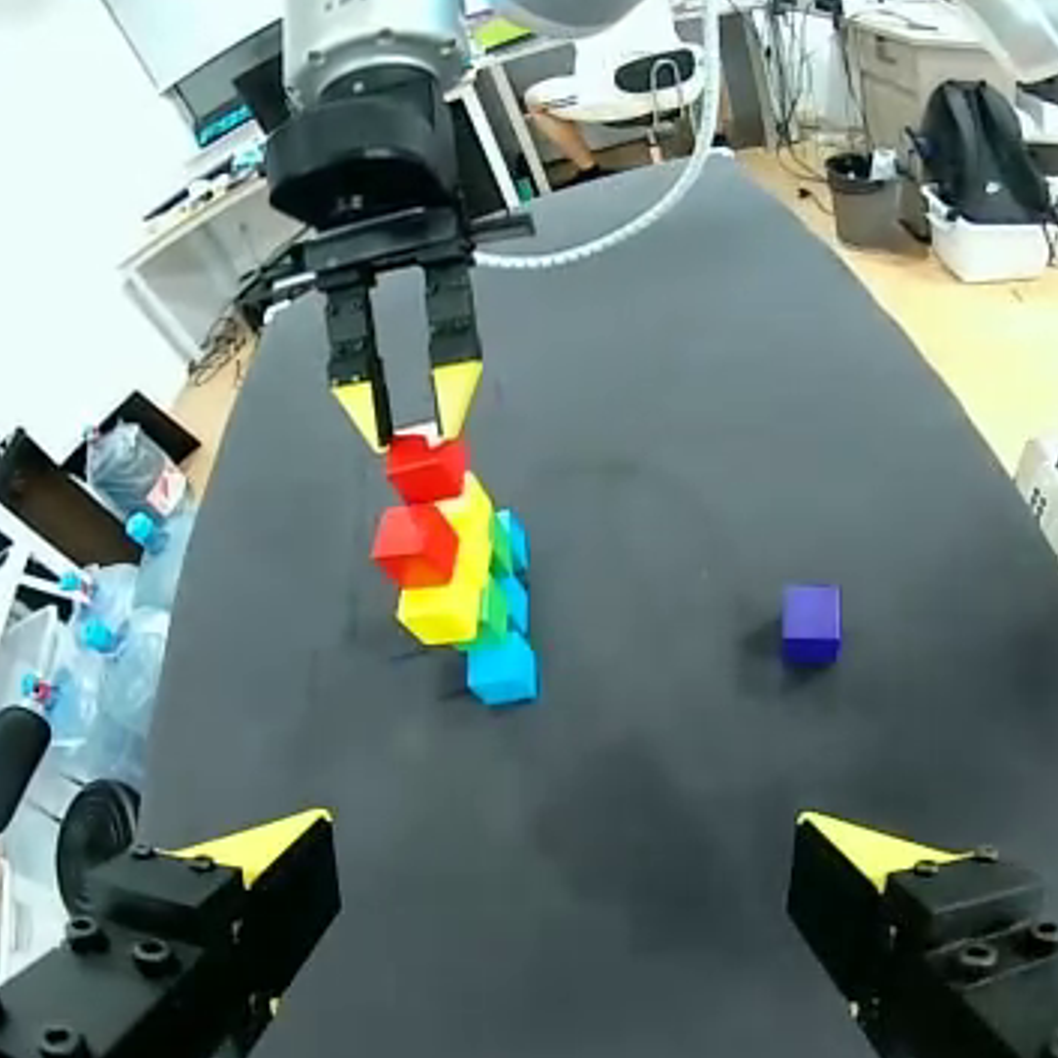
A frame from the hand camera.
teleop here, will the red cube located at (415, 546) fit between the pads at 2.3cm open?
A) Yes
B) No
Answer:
B
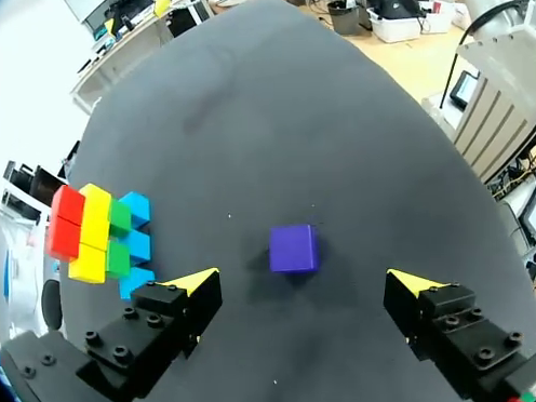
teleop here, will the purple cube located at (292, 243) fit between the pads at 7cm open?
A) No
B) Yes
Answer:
B
